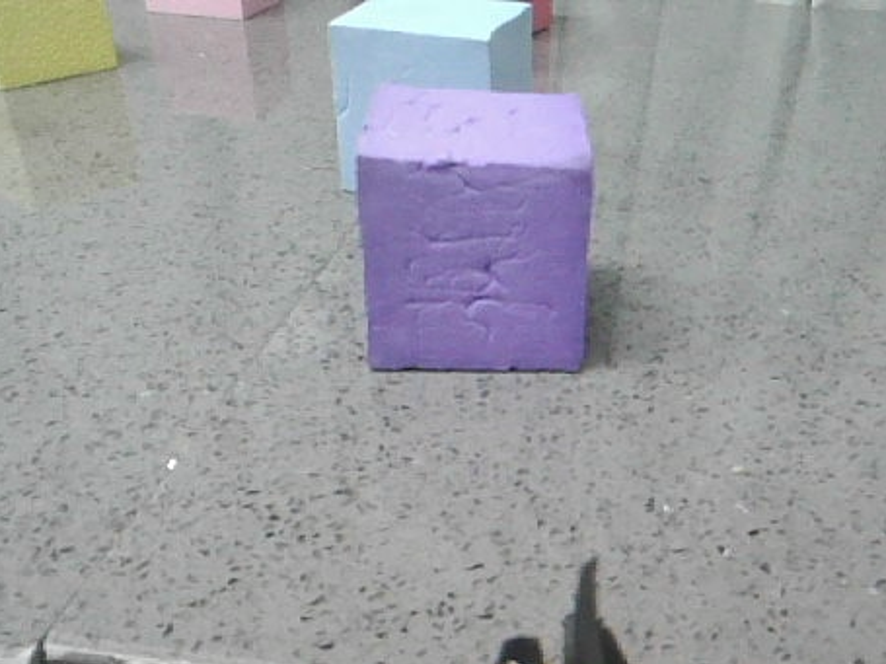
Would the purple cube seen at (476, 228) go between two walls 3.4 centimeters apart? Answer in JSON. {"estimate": false}
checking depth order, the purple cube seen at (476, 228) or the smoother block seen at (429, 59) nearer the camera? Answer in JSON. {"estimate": "purple cube"}
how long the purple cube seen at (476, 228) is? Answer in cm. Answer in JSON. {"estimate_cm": 8.1}
